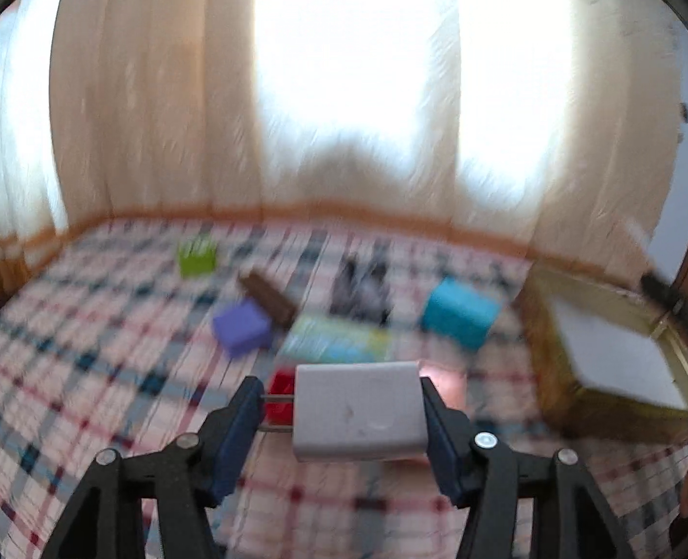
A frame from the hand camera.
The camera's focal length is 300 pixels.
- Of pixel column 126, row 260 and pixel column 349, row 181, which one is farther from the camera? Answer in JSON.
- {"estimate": "pixel column 349, row 181"}
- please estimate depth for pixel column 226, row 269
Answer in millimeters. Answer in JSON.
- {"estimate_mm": 322}
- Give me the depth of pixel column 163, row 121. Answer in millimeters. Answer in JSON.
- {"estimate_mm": 340}
